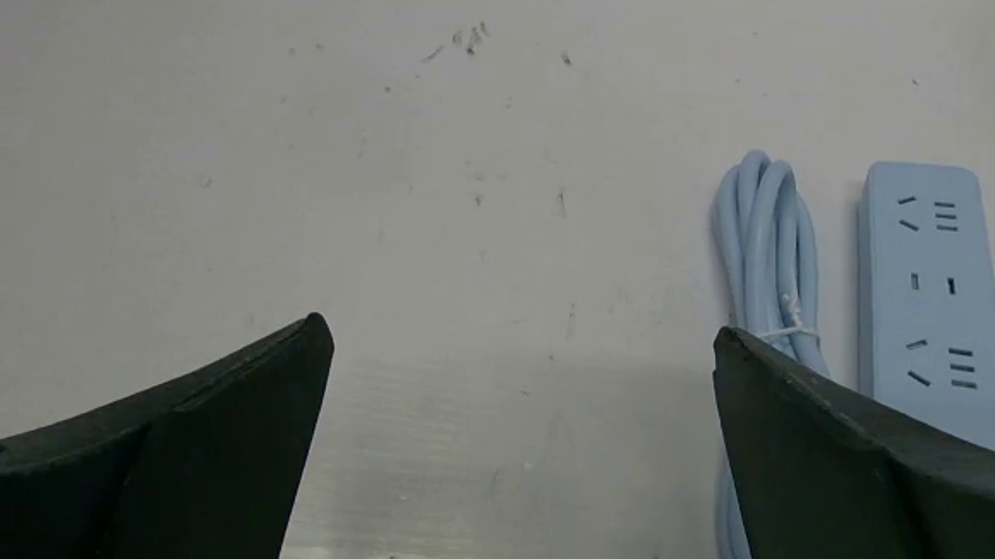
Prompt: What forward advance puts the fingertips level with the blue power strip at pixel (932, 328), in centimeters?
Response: 5.4cm

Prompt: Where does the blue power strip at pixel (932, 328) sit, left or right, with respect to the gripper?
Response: Right

